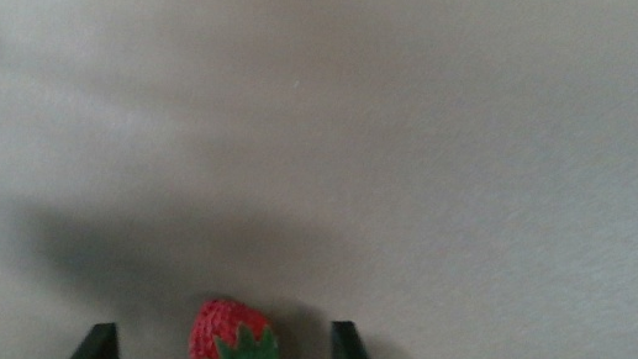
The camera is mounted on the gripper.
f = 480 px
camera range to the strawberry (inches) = 6.6
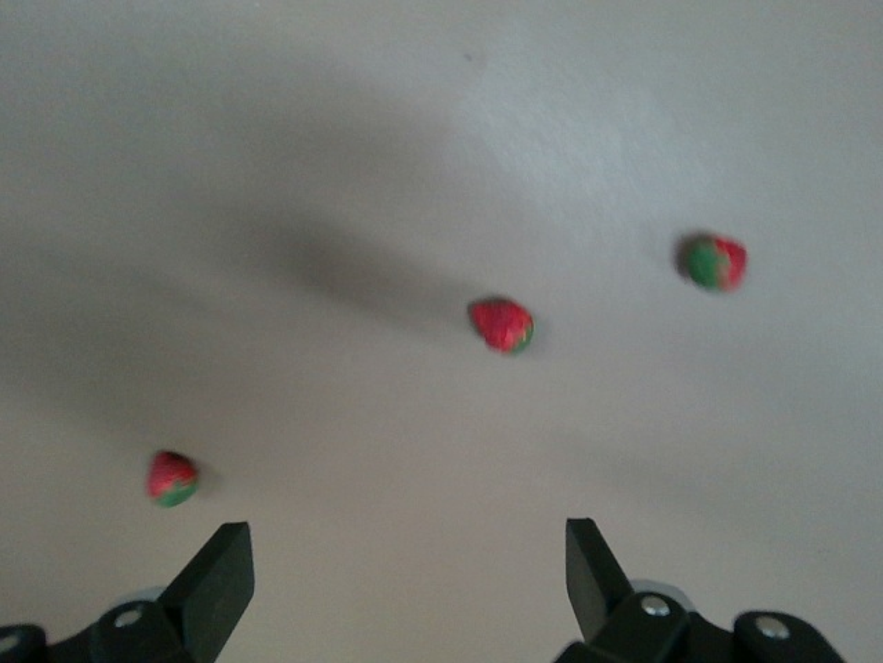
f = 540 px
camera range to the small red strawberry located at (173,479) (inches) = 13.9
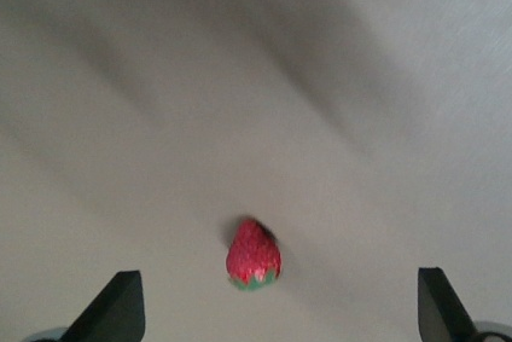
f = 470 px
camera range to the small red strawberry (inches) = 9.8
